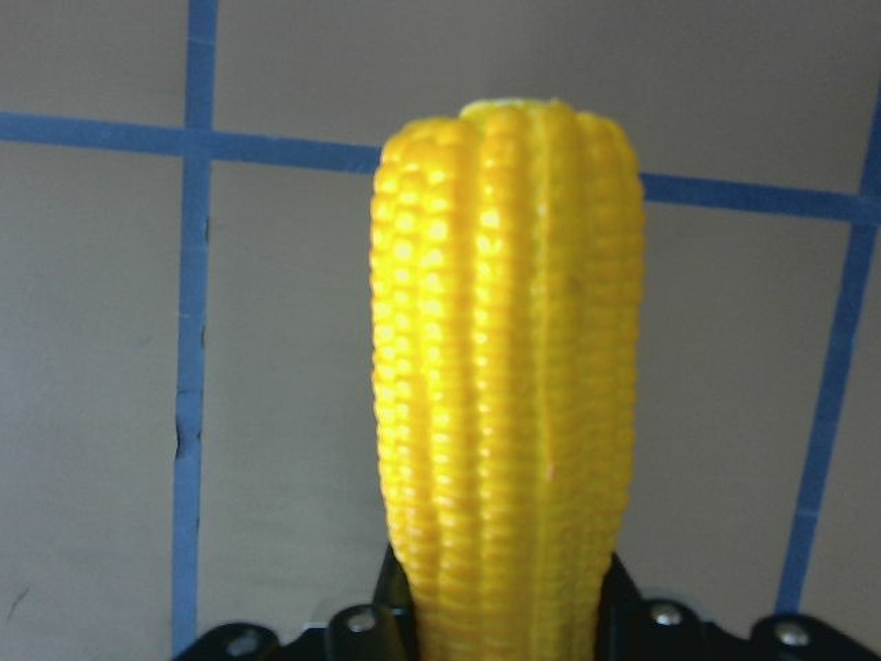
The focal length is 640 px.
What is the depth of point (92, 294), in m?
0.234
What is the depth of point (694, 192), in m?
0.226
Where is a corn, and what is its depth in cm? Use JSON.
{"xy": [510, 358], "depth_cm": 10.5}
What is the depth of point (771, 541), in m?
0.248
